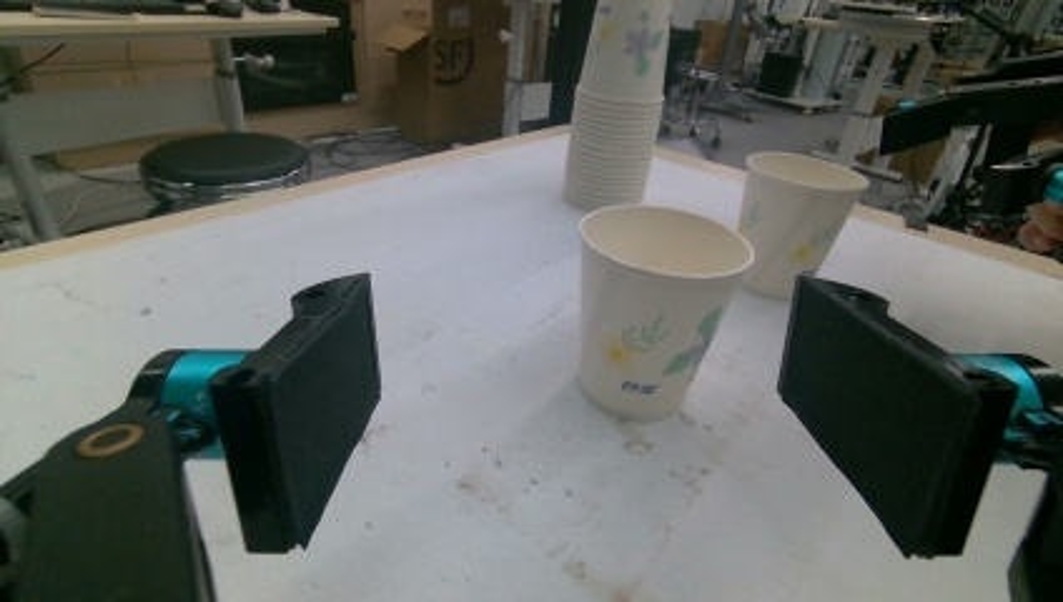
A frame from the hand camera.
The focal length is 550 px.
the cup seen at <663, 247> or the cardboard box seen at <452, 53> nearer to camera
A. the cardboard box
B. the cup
B.
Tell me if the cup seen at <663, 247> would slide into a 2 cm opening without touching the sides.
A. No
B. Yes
A.
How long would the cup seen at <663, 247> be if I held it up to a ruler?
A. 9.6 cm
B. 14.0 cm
A.
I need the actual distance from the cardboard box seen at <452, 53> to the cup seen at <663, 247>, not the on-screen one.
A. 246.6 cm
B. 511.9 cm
A.
